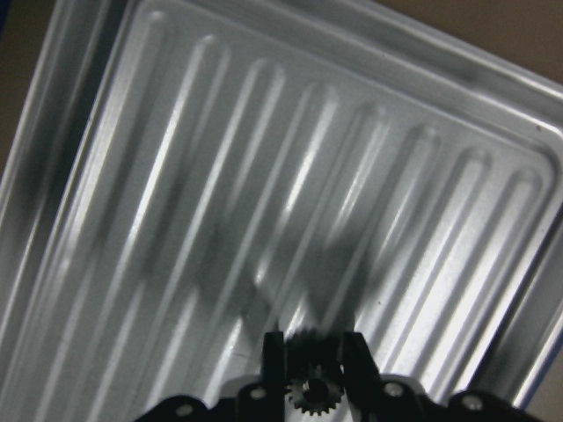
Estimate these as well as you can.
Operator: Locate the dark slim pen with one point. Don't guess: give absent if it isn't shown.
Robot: absent
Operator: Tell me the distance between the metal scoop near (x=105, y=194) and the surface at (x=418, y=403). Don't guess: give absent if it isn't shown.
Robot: absent
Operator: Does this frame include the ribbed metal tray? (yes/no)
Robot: Yes.
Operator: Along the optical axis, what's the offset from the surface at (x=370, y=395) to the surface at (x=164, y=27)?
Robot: Approx. 1.2 inches.
